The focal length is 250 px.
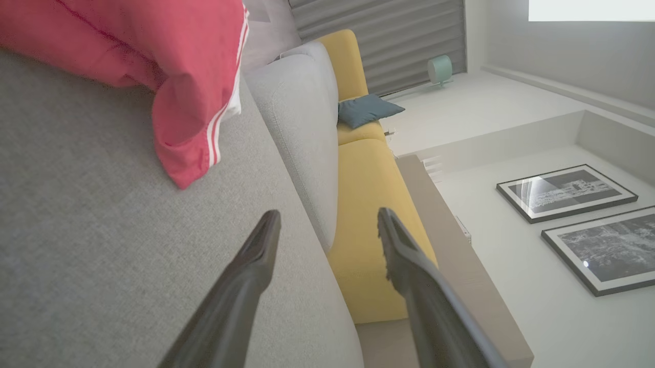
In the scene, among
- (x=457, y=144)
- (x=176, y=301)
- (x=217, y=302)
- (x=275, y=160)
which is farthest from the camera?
(x=457, y=144)

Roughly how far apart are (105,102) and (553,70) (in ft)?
10.921

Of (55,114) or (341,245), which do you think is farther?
(341,245)

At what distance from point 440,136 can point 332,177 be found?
1.509 metres

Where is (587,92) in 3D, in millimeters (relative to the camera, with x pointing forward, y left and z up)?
(1945, -2145, 854)

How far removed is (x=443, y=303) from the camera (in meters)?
0.063

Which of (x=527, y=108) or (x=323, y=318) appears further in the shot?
(x=527, y=108)

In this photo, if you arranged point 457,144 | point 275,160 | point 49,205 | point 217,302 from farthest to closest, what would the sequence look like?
point 457,144 → point 275,160 → point 49,205 → point 217,302

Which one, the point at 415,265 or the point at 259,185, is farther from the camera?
the point at 259,185

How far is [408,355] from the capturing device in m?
0.839

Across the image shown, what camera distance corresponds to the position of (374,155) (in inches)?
58.34

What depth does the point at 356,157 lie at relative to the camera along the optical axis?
1514 millimetres

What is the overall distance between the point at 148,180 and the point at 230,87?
9.6 centimetres

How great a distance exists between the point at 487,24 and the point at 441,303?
421.4cm

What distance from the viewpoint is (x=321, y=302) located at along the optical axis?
43.7 cm

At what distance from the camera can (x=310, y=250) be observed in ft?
1.496

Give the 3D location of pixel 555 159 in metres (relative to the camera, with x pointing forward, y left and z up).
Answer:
(1.860, -1.754, 0.279)

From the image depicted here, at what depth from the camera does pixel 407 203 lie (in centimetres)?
108.8

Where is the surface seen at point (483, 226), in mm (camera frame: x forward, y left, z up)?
(1551, -980, -197)

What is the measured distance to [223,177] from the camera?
10.02 inches

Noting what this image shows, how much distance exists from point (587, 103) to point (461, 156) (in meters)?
1.052

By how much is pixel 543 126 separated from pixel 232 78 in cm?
245.8

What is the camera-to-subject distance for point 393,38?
10.739ft
